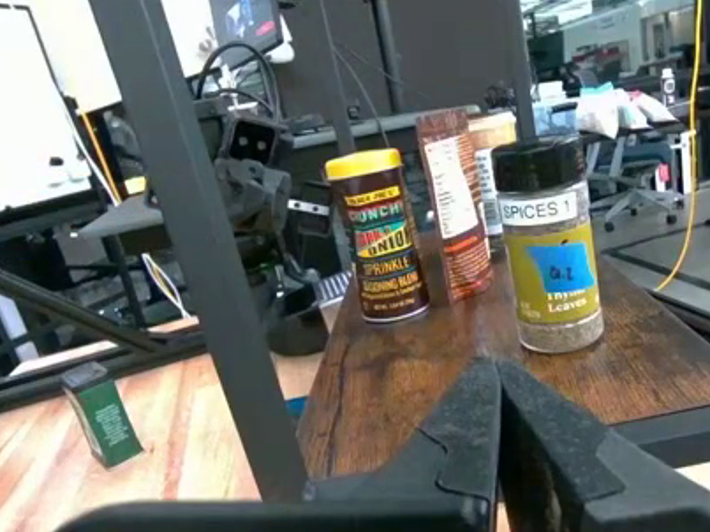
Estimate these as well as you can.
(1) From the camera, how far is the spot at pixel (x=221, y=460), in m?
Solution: 0.49
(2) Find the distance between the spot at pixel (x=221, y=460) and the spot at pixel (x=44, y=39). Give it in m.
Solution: 3.40
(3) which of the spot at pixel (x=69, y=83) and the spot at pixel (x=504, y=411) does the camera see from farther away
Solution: spot at pixel (x=69, y=83)
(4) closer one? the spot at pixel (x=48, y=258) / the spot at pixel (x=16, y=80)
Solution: spot at pixel (x=16, y=80)
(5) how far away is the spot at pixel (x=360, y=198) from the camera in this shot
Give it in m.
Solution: 0.35
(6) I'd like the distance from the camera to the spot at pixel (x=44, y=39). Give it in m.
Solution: 3.25
